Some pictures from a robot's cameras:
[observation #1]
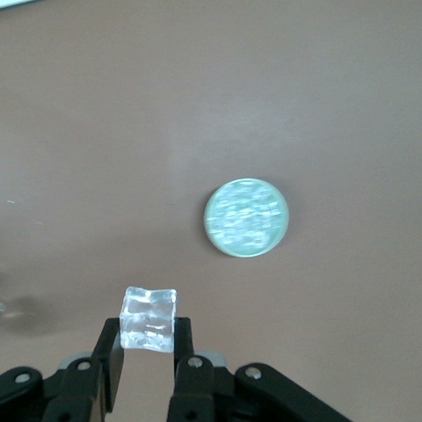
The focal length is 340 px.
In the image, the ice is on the left.
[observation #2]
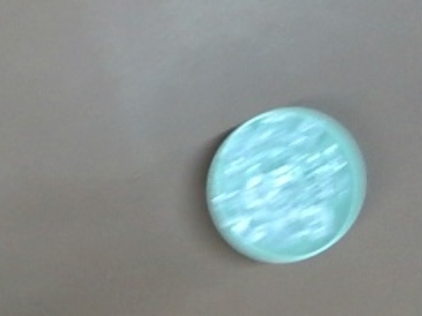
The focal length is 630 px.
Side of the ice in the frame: right.
